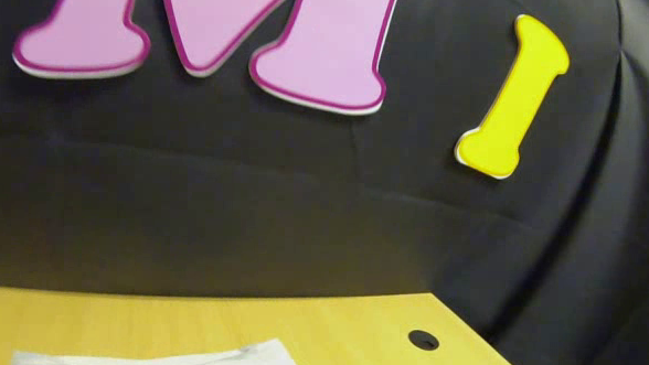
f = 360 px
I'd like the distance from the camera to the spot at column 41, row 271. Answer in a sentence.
In camera coordinates, the spot at column 41, row 271 has a depth of 32.2 cm.
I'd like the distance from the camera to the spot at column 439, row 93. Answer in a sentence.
In camera coordinates, the spot at column 439, row 93 has a depth of 39.3 cm.
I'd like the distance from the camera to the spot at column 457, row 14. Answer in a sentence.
In camera coordinates, the spot at column 457, row 14 has a depth of 35.1 cm.
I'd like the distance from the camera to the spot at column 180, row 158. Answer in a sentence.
In camera coordinates, the spot at column 180, row 158 has a depth of 31.4 cm.
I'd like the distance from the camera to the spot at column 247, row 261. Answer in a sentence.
In camera coordinates, the spot at column 247, row 261 has a depth of 42.3 cm.
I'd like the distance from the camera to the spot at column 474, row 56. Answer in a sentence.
In camera coordinates, the spot at column 474, row 56 has a depth of 38.8 cm.
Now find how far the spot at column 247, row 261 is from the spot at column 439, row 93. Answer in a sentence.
The spot at column 439, row 93 and the spot at column 247, row 261 are 33.2 cm apart.
